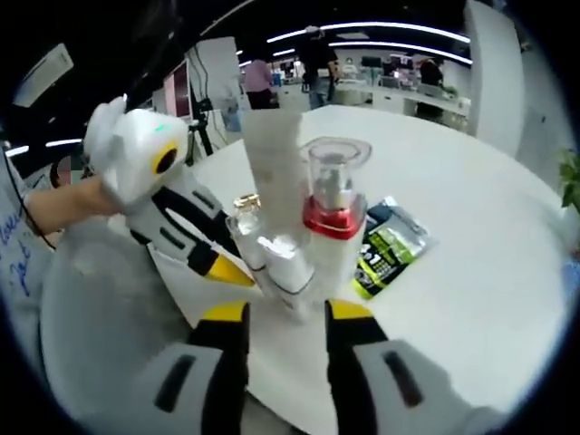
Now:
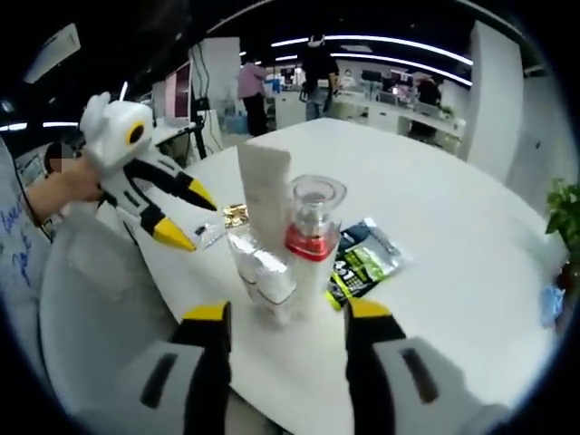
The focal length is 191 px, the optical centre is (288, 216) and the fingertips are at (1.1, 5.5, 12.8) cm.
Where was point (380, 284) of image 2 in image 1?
[408, 266]
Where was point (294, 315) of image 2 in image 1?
[315, 306]
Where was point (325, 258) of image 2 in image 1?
[354, 235]
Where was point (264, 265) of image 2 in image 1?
[276, 249]
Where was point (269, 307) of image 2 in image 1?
[285, 298]
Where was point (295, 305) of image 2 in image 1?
[315, 294]
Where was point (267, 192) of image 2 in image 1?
[278, 163]
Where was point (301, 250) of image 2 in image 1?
[323, 226]
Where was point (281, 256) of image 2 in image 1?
[295, 237]
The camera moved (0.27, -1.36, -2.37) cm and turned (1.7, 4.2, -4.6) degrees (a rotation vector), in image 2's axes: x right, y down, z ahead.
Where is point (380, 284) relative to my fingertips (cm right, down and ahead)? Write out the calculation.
Match in image 1: (408, 266)
Lens distortion: too large to triangulate
Depth ≈ 23.4 cm
Right of the camera ≈ 13.0 cm
Down from the camera ≈ 9.6 cm
Offset = (right, down, depth) - fingertips = (13.0, 9.6, 23.4) - (1.1, 5.5, 12.8) = (11.9, 4.1, 10.6) cm
Between the fingers? no
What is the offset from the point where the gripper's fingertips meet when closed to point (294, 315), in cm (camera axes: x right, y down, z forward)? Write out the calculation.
Match in image 1: (315, 306)
Lens distortion: small
With the camera's turn undone = (315, 306) rotated by (-1.7, -4.2, 4.6) degrees = (294, 314)
Shift in y = 314 - 315 = -1 px, too small to triangulate
Depth ≈ 20.5 cm
Right of the camera ≈ 0.8 cm
Down from the camera ≈ 11.9 cm
Offset = (right, down, depth) - fingertips = (0.8, 11.9, 20.5) - (1.1, 5.5, 12.8) = (-0.3, 6.4, 7.7) cm
Between the fingers? no
